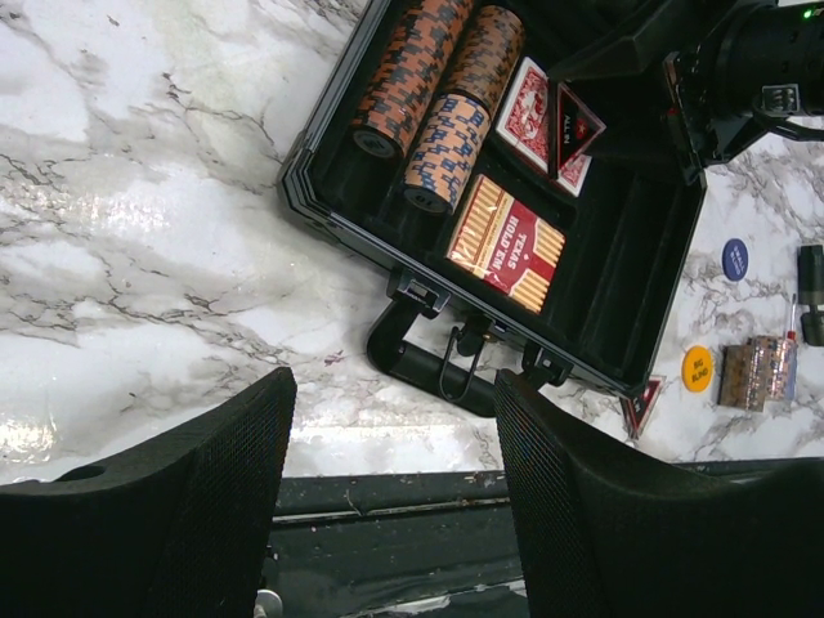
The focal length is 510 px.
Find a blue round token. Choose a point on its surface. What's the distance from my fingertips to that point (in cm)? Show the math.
Where the fingertips would meet: pixel (393, 379), depth ≈ 14.9 cm
Blue round token: pixel (737, 258), depth ≈ 56.0 cm
Forward = object depth − fingertip depth = 56.0 − 14.9 = 41.1 cm
Right of the fingertips ≈ 36.6 cm
Down from the fingertips ≈ -8.3 cm
Total distance = √(forward² + right² + down²) = √(41.1² + 36.6² + (-8.3)²) = 55.7 cm
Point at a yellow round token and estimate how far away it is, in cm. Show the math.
Location: (697, 372)
Edge pixels: (697, 346), (697, 392)
Size in the image = 392 − 346 = 46 px
Real size ≈ 4.8 cm
Distance from the camera = focal length × real size / size in the image = 510 × 4.8 / 46 = 53.2 cm
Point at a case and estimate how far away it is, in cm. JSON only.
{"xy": [627, 228], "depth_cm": 44.7}
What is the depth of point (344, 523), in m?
0.34
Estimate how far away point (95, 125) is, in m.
0.26
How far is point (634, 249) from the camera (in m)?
0.45
